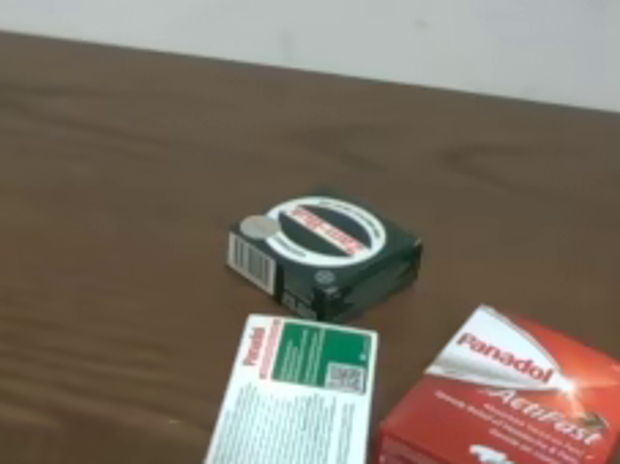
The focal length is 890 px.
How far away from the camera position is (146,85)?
565 millimetres

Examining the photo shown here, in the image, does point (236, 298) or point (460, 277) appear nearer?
point (236, 298)

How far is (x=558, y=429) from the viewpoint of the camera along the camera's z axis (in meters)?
0.30

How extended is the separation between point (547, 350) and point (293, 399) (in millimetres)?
101

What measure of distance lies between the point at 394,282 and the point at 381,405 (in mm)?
72

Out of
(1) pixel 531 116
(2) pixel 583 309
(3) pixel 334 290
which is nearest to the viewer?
(3) pixel 334 290

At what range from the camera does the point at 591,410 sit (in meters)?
0.31

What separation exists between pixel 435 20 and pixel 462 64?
3.6cm

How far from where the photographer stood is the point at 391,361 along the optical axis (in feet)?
1.20

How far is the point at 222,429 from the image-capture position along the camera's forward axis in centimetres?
29.2

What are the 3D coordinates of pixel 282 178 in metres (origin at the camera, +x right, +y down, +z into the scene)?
(-0.014, -0.029, 0.485)

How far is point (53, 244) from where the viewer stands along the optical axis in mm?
414

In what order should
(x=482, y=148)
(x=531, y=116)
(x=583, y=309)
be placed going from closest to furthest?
1. (x=583, y=309)
2. (x=482, y=148)
3. (x=531, y=116)

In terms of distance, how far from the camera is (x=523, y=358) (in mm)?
329

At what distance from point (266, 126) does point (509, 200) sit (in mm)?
151

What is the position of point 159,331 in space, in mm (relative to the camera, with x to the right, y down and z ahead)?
(-61, 41, 368)

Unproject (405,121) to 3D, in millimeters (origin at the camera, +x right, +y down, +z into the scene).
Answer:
(61, -70, 557)

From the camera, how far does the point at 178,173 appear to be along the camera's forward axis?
478 mm

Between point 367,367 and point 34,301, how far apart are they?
14.9 centimetres

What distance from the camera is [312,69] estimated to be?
0.61 m

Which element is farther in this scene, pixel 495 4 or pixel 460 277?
pixel 495 4

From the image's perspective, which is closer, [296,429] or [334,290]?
[296,429]
